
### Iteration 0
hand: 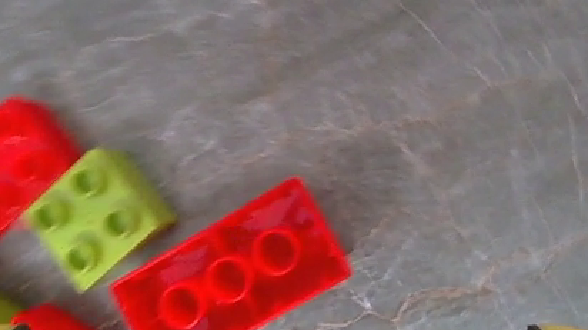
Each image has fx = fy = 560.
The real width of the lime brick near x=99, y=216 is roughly 3.7 centimeters.

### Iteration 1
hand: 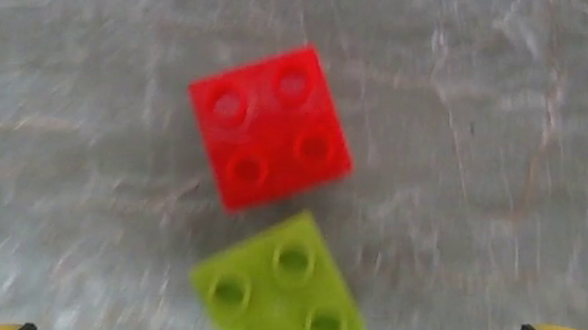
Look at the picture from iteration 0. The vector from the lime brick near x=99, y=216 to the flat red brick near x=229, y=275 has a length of 4.4 centimeters.
